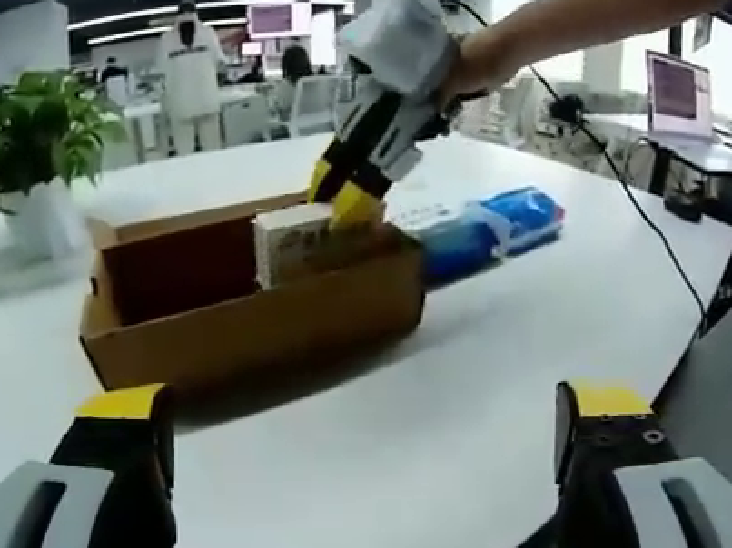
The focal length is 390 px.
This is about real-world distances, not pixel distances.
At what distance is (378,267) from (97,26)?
7196 mm

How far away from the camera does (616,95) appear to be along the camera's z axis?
370.3cm

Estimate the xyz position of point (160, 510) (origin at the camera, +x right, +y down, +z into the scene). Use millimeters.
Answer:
(-49, 60, 71)

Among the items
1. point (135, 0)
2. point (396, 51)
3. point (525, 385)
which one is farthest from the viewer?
point (135, 0)

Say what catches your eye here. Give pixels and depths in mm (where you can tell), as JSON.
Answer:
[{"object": "potted plant", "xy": [26, 156]}, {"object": "white table", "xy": [362, 474], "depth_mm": 240}, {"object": "blue pack", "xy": [498, 225], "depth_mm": 478}, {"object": "open shoe box", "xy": [253, 302], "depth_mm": 270}, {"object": "carton", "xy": [298, 244], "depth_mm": 303}]

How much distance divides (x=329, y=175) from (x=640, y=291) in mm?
406

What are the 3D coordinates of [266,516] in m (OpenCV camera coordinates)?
(-0.062, 0.160, 0.208)

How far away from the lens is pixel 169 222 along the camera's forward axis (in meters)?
0.49

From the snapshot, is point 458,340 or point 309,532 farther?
point 458,340

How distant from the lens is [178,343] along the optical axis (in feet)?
0.83

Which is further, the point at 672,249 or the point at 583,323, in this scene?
the point at 672,249

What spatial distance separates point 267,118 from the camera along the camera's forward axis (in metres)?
2.97

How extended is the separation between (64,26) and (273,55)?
379.4cm

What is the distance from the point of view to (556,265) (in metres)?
0.47

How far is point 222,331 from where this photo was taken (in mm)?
268

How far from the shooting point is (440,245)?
43.1 centimetres

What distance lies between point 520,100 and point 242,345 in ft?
8.80

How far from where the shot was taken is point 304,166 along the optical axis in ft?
2.90
